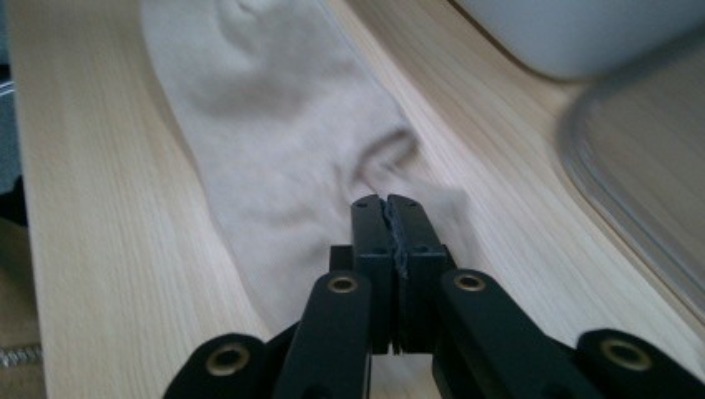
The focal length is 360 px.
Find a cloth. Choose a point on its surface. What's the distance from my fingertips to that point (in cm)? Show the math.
Where the fingertips would meet: at (380, 220), depth ≈ 11.2 cm
Cloth: at (300, 137), depth ≈ 15.7 cm
Forward = object depth - fingertip depth = 15.7 - 11.2 = 4.5 cm
Right of the fingertips ≈ -3.1 cm
Down from the fingertips ≈ -3.4 cm
Total distance = sqrt(forward^2 + right^2 + down^2) = sqrt(4.5^2 + (-3.1)^2 + (-3.4)^2) = 6.4 cm
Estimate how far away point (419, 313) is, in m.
0.064
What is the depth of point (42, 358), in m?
0.133
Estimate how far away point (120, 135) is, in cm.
16.9
